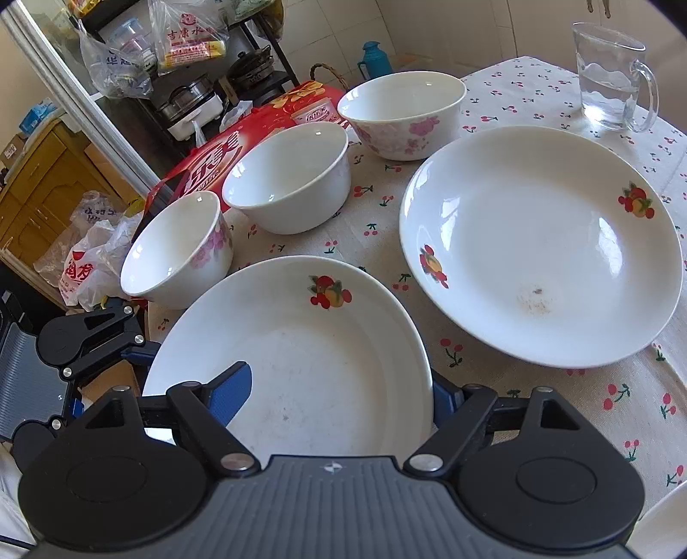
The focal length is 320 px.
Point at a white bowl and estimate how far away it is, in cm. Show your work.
Pixel: (311, 191)
Edge pixels: (240, 210), (345, 153)
Apparent size = sqrt((345 - 240)^2 + (210 - 153)^2) = 119 px
True size: about 8.2 cm
Depth = focal length * true size / apparent size = 320 * 8.2 / 119 = 22.1 cm
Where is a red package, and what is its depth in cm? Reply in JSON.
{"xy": [208, 165], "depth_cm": 50.0}
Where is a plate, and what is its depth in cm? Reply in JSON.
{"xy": [533, 235], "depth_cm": 17.5}
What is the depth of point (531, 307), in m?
0.15
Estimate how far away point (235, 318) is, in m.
0.18
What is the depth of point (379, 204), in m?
0.24
